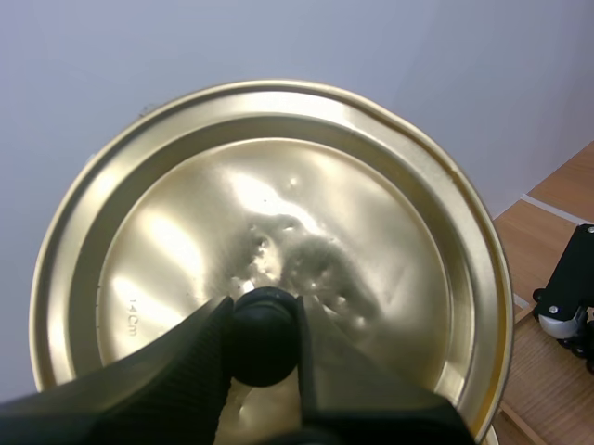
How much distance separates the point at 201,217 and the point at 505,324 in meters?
0.126

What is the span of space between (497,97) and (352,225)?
44.6 centimetres

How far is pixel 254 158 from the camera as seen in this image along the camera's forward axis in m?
0.153

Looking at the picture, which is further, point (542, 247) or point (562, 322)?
point (542, 247)

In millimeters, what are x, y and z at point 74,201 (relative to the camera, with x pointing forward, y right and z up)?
(144, -92, 8)

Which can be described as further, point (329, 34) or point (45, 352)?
point (329, 34)

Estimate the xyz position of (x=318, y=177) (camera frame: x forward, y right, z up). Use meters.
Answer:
(0.152, 0.006, 0.018)

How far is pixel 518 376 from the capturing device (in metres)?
0.435

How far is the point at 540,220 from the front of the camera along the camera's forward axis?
1.884 feet

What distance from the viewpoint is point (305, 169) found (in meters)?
0.152

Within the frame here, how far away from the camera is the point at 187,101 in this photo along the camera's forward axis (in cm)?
14.6

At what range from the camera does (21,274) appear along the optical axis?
316 millimetres

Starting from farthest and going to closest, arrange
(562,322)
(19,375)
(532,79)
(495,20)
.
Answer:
1. (532,79)
2. (495,20)
3. (19,375)
4. (562,322)

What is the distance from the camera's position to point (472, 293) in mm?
137

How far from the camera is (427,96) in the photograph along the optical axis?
0.432 m

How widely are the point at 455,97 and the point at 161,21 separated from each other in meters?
0.348

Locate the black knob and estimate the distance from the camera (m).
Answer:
(264,336), 0.114 m

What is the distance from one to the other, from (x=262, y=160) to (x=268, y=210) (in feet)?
0.070
